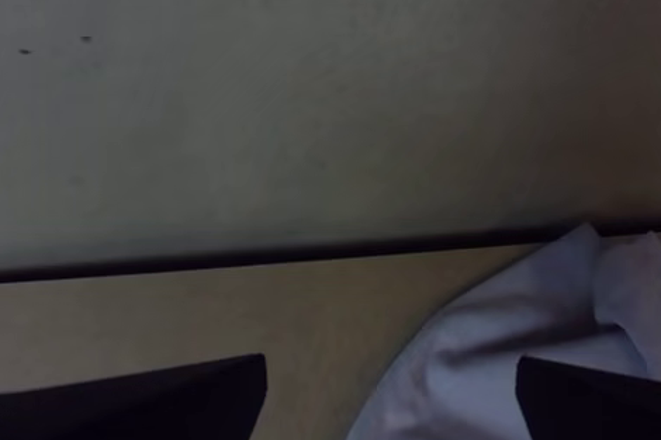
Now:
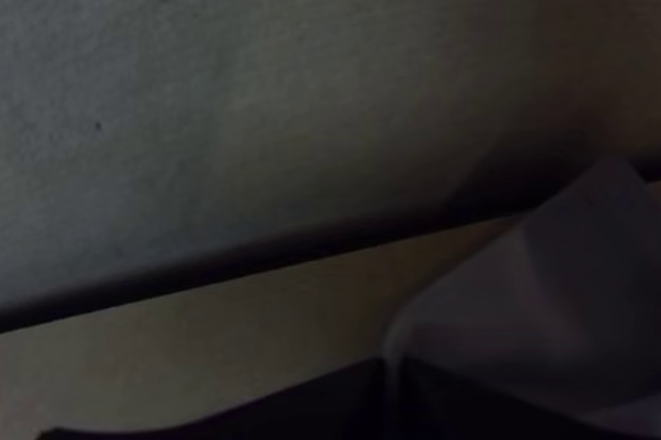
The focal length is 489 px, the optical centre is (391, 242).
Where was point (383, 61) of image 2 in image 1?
[466, 176]
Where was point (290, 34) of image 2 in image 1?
[430, 160]
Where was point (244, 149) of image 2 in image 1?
[390, 204]
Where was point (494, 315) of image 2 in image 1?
[498, 303]
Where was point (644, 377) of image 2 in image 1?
[571, 346]
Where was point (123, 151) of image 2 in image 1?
[331, 194]
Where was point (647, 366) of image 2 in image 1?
[573, 341]
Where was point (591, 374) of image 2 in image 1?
[543, 339]
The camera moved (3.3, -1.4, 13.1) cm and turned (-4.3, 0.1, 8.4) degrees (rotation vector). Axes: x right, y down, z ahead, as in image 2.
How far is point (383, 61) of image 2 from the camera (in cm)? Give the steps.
In image 1: (466, 176)
Lens distortion: too large to triangulate
Depth ~ 10.8 cm
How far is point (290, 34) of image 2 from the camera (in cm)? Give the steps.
In image 1: (430, 160)
Lens distortion: too large to triangulate
Depth ~ 9.5 cm
